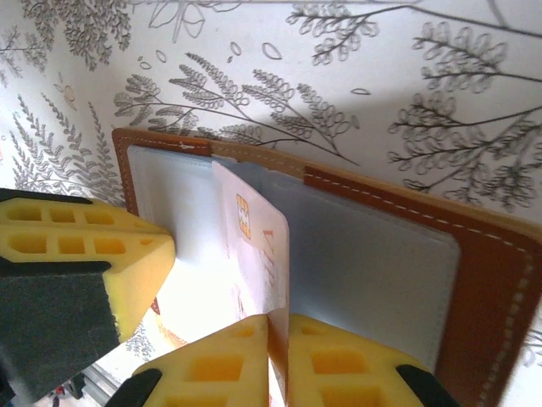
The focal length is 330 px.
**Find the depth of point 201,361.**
7.0 centimeters.

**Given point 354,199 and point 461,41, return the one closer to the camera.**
Point 461,41 is in front.

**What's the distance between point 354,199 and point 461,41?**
About 4.5 centimeters, straight-line.

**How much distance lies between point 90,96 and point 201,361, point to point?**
Roughly 13.7 centimeters in a straight line.

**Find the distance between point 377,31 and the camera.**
About 8.0 centimeters.

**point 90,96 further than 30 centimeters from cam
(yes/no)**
No

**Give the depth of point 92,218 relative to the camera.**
About 13.1 centimeters from the camera.

